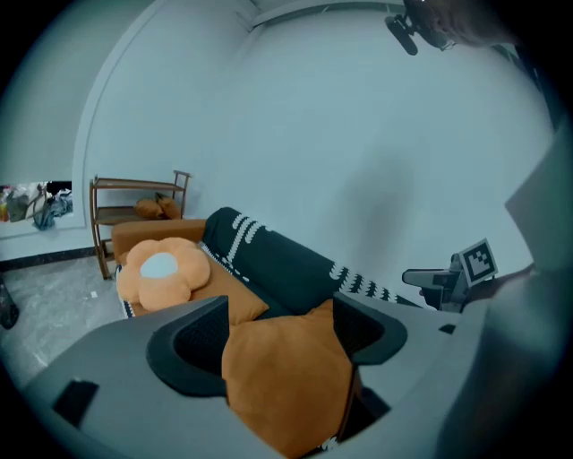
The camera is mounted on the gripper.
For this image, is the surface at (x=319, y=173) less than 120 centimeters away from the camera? Yes.
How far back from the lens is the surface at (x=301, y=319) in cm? 38.4 centimeters.
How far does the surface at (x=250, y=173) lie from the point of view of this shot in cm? 76.8 centimeters.
